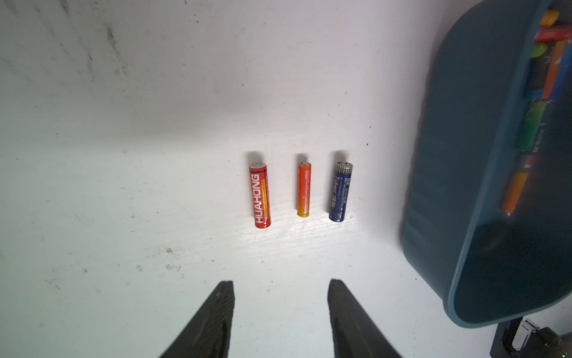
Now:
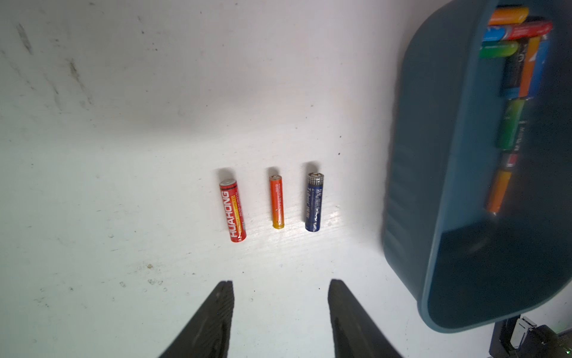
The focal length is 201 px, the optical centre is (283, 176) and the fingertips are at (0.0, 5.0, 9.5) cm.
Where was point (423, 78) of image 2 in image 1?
[462, 70]
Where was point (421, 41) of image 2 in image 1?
[460, 34]
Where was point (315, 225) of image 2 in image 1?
[340, 215]
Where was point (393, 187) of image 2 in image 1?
[421, 181]
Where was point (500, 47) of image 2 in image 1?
[533, 47]
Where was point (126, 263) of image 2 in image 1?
[145, 245]
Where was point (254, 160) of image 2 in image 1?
[284, 145]
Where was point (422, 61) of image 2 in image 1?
[461, 54]
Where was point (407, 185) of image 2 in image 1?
[437, 178]
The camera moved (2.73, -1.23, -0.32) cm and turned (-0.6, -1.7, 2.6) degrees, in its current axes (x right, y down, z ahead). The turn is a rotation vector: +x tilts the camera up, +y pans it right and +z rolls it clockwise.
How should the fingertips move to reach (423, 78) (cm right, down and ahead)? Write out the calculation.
Same point in image 1: (462, 70)
Lens distortion: small
Without the rotation = (462, 70) rotated by (0.6, 1.7, -2.6) degrees = (469, 56)
Disparity in x = 469 - 423 = 46 px
Pixels from centre = 469 - 283 = 186 px
Depth = (focal length * move right - pixels from centre * move ahead) / disparity = (201 * 2.73 - 186 * (-0.32)) / 46 = (548.73 - (-59.52)) / 46 = 608.25 / 46 = 13.2 cm
Right of the camera ~ 9.2 cm
Down from the camera ~ -6.1 cm
From the fingertips = (right, down, depth) - fingertips = (9.2, -6.1, 13.2) - (0.0, 5.0, 9.5) = (9.2, -11.1, 3.7) cm
Between the fingers? no
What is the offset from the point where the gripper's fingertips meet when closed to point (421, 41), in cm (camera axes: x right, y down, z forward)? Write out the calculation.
Same point in image 1: (460, 34)
Lens distortion: small
Without the rotation = (460, 34) rotated by (0.6, 1.7, -2.6) degrees = (465, 19)
Disparity in x = 465 - 421 = 44 px
Pixels from centre = 465 - 283 = 182 px
Depth = (focal length * move right - pixels from centre * move ahead) / disparity = (201 * 2.73 - 182 * (-0.32)) / 44 = (548.73 - (-58.24)) / 44 = 606.97 / 44 = 13.8 cm
Right of the camera ~ 9.5 cm
Down from the camera ~ -8.7 cm
From the fingertips = (right, down, depth) - fingertips = (9.5, -8.7, 13.8) - (0.0, 5.0, 9.5) = (9.5, -13.7, 4.3) cm
Between the fingers? no
